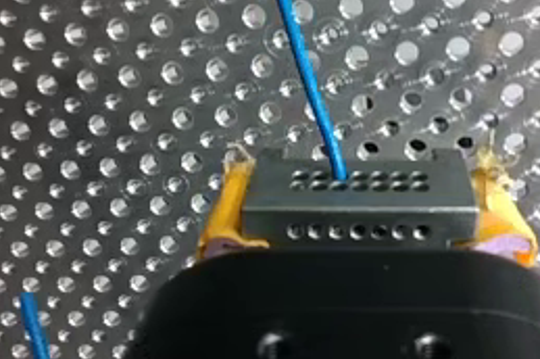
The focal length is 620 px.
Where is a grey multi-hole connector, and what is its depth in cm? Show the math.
Pixel: (403, 203)
Opposite edges: (244, 199), (474, 199)
Apparent size = 474 − 244 = 230 px
Real size ≈ 4.5 cm
Depth = focal length × real size / apparent size = 620 × 4.5 / 230 = 12.1 cm
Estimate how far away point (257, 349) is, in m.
0.072
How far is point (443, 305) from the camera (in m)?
0.078
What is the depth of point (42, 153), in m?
0.288
